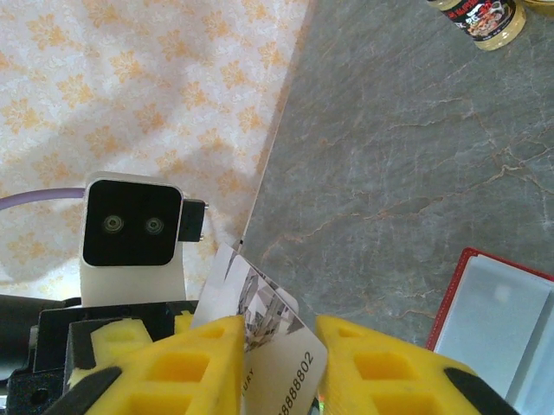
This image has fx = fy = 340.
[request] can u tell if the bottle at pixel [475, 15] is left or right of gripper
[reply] Easy: right.
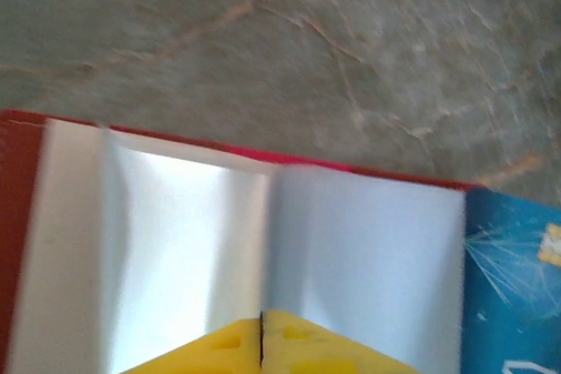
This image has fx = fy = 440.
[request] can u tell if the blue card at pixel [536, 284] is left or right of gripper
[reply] Easy: right.
